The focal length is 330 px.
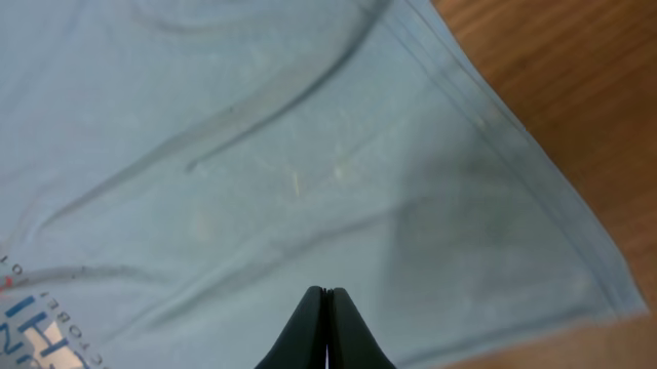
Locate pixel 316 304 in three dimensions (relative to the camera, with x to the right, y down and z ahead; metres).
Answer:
(-0.002, 0.029, 0.080)

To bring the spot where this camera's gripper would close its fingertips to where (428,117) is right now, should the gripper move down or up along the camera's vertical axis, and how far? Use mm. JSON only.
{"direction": "up", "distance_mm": 73}

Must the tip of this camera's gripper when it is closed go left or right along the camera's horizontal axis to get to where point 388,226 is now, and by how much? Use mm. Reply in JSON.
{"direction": "right", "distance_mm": 41}

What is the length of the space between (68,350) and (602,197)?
0.477 m

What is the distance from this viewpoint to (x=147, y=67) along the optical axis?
233 millimetres

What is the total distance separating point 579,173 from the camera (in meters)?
0.178

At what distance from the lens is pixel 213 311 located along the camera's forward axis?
274 mm

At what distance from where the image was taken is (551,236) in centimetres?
19.0

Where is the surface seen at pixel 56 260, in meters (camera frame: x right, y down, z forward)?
(-0.254, 0.074, 0.312)

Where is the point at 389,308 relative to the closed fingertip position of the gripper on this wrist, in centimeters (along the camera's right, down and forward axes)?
(4.5, 5.2, 13.5)

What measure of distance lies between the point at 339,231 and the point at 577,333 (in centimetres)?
15.7

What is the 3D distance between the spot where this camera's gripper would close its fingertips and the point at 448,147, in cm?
13.4

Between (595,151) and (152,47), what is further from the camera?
(152,47)

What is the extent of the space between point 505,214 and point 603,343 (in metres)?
0.098

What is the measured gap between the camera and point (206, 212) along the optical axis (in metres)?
0.250

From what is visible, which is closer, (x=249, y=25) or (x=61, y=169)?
(x=249, y=25)

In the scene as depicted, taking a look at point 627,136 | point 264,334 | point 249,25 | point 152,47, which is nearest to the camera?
point 627,136

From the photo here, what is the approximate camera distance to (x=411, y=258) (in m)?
0.217

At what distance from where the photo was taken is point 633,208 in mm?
176

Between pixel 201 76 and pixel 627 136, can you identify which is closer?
pixel 627 136

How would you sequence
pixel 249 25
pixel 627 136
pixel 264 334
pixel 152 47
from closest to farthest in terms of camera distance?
1. pixel 627 136
2. pixel 249 25
3. pixel 152 47
4. pixel 264 334

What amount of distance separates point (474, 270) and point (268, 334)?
16.4 centimetres

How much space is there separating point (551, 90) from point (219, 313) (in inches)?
10.90

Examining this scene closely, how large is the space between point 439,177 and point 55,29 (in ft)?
0.970

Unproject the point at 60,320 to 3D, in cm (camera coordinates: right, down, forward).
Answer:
(-26.8, 13.9, 33.3)

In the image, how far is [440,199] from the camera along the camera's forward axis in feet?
0.663

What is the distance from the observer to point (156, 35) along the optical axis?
22.5 cm
